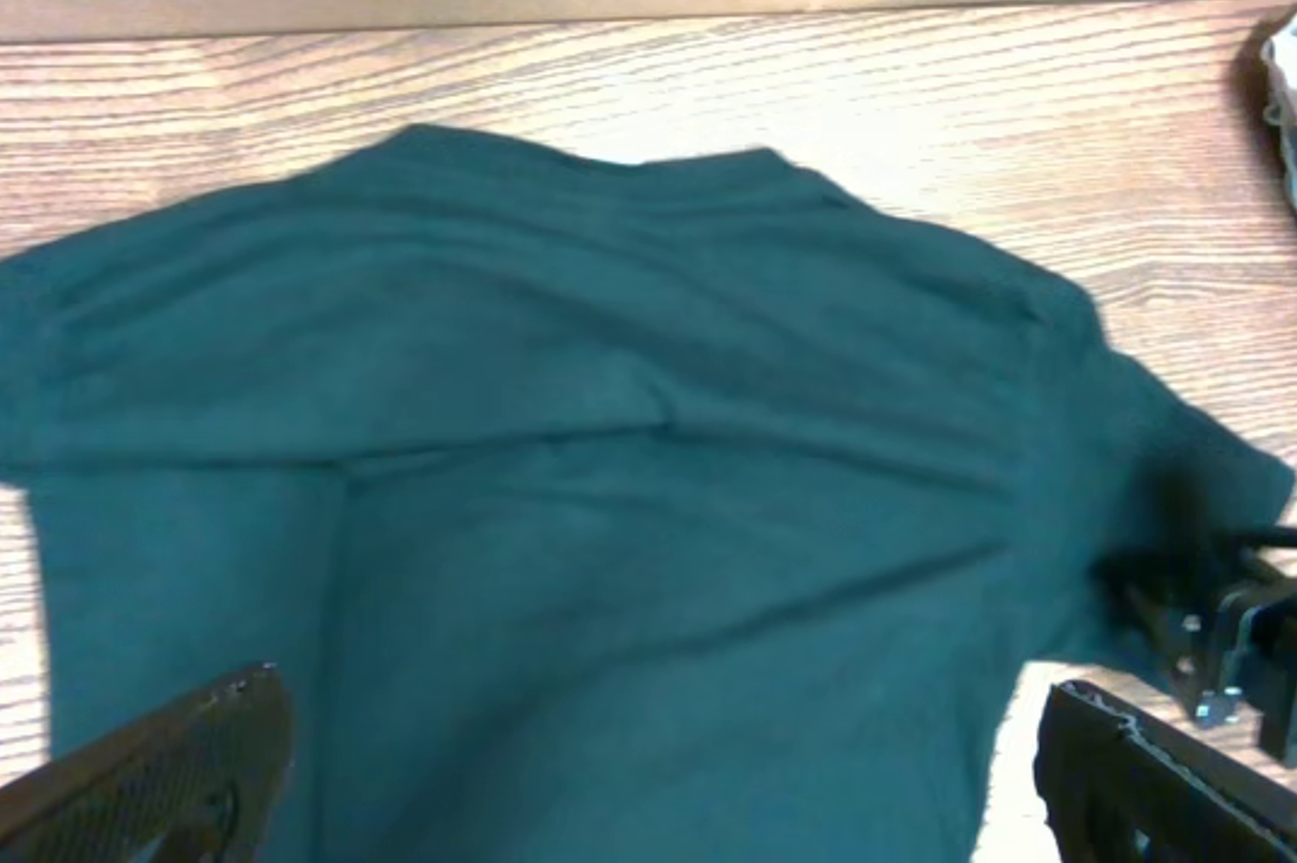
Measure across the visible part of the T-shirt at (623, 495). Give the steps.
Physical size ≈ 59.9 cm
Edges: (27, 495), (1286, 495)
Apparent size = 1286 - 27 = 1259 px
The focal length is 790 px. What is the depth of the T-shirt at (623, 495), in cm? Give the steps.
Depth = focal length * physical size / apparent size = 790 * 59.9 / 1259 = 37.6 cm
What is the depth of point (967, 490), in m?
0.388
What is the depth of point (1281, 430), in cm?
42.5
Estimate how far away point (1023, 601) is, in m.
0.385
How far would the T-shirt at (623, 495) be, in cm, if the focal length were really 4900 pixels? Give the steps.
Depth = focal length * physical size / apparent size = 4900 * 59.9 / 1259 = 233.1 cm
